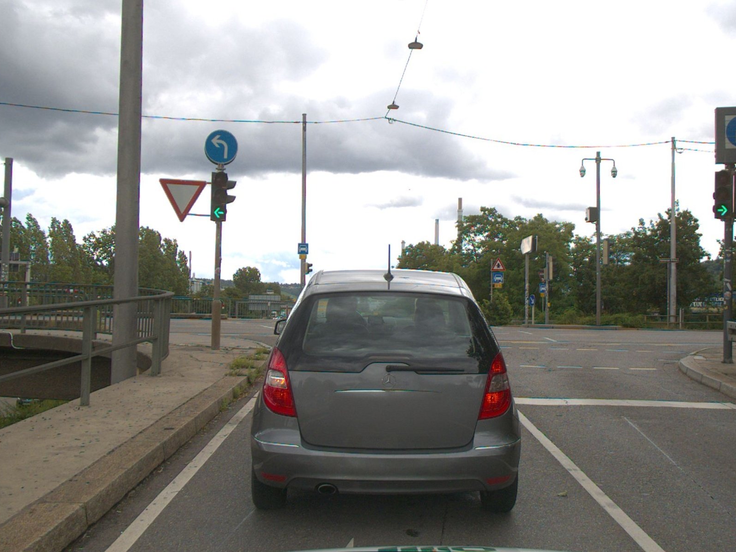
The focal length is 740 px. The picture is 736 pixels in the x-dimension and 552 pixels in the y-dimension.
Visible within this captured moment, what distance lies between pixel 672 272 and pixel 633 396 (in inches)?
1518

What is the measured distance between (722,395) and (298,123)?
3737cm

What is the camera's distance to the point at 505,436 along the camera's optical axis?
14.5ft

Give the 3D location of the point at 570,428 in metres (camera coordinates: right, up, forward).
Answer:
(2.12, -1.53, 7.71)

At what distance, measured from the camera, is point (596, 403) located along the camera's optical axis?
9415mm

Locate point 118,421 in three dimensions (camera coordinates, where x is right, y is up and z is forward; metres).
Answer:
(-2.26, -1.26, 6.86)

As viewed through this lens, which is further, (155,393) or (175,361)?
(175,361)

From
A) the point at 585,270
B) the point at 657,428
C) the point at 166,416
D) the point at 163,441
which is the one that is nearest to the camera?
the point at 163,441

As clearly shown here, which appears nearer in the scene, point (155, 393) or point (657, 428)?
point (657, 428)

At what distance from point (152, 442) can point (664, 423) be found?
211 inches

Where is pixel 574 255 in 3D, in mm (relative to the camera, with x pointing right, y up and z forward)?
(14775, 1396, 52487)

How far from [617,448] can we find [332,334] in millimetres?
3647

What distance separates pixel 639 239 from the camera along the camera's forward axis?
1948 inches

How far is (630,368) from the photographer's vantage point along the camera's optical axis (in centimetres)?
1369

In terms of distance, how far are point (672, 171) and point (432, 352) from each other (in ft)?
150

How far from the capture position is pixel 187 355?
12.5m

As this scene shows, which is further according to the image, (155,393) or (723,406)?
(723,406)

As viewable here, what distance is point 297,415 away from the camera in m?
4.40

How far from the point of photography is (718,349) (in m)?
16.4

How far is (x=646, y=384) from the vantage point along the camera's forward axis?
1132 cm

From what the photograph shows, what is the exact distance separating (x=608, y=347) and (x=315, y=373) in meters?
15.3

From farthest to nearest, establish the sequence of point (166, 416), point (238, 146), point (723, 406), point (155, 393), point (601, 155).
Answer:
1. point (601, 155)
2. point (238, 146)
3. point (723, 406)
4. point (155, 393)
5. point (166, 416)

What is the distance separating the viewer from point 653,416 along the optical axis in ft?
28.3
